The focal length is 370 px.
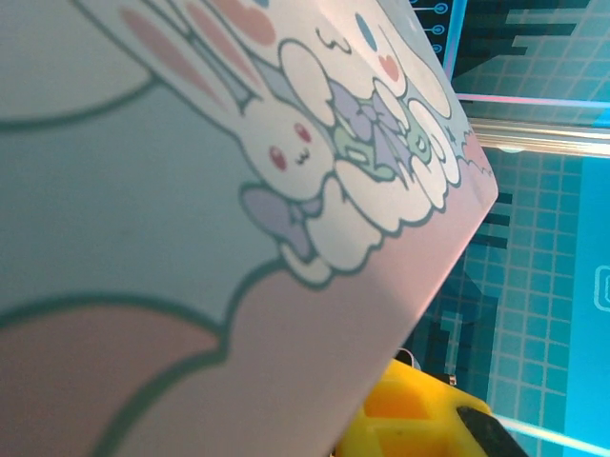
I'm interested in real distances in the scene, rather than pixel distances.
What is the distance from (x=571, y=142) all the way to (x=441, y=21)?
349 millimetres

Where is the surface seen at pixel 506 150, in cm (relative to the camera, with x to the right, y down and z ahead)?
(38.8, -14.8, 70.8)

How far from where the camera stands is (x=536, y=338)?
604mm

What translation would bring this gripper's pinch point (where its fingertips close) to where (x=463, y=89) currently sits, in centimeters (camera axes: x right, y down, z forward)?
(27.6, -27.7, 55.1)

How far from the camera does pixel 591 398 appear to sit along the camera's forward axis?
1.842ft

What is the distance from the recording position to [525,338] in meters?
0.607

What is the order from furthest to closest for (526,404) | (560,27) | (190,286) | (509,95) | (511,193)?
1. (511,193)
2. (509,95)
3. (526,404)
4. (560,27)
5. (190,286)

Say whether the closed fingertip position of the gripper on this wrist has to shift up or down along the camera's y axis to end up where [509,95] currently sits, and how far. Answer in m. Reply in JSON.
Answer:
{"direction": "up", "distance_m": 0.262}

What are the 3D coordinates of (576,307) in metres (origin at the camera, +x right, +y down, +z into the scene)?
(0.446, 0.132, 0.603)

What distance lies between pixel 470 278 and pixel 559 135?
0.309m

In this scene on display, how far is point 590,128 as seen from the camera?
65.1 cm

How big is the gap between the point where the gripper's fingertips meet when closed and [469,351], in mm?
621

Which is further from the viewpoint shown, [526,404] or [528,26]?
[526,404]

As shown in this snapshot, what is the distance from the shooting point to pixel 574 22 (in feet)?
1.581

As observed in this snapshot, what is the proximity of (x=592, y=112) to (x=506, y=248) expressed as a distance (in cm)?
26.7

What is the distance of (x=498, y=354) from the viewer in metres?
0.609

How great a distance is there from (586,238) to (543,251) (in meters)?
0.073

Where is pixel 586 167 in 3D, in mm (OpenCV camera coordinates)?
(511, -111, 665)

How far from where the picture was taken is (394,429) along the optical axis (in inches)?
2.18

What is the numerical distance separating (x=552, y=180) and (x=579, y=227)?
0.095m

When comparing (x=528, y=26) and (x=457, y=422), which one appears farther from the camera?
(x=528, y=26)

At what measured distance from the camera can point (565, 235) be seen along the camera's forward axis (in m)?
0.640

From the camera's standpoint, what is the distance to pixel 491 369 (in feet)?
1.986

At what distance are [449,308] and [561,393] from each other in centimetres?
20.3

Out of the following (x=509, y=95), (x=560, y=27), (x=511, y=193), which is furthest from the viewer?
(x=511, y=193)

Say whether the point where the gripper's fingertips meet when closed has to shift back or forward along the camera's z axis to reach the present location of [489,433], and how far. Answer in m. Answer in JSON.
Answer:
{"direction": "back", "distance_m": 0.038}

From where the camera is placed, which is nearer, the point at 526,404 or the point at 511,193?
the point at 526,404
